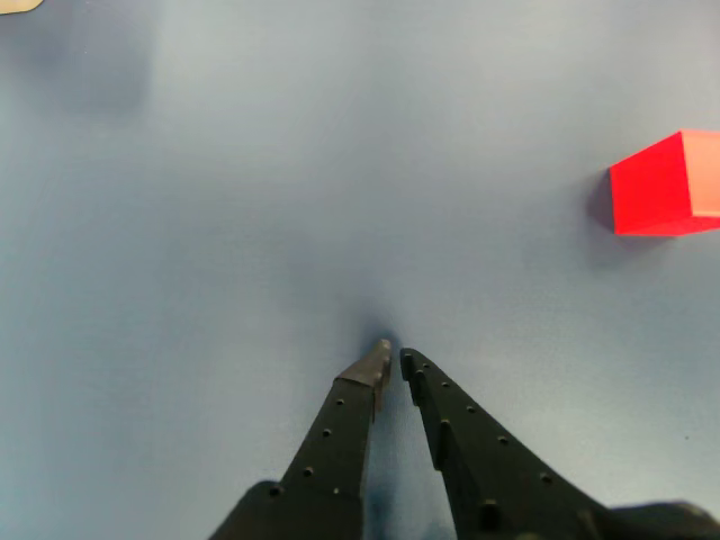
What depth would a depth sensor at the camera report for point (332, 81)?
15 centimeters
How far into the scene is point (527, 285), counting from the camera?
14 centimeters
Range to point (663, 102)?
14 centimeters
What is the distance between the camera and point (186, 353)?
14 centimeters
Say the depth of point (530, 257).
14 centimeters
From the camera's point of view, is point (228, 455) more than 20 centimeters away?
No
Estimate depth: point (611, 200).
14 centimeters
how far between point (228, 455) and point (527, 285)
17 centimeters
